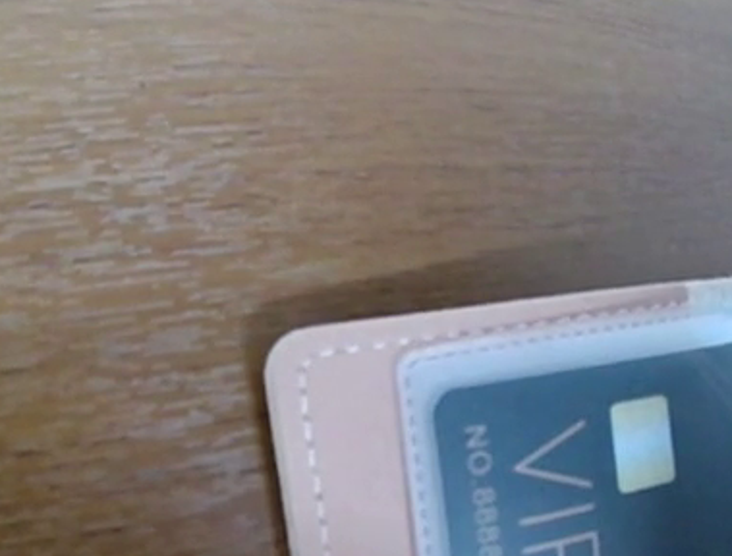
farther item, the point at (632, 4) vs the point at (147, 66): point at (632, 4)
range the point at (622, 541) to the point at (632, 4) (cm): 8.5
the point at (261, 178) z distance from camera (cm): 9.2
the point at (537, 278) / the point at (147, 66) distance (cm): 5.6
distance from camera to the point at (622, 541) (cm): 9.8
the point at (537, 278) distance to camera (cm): 10.6
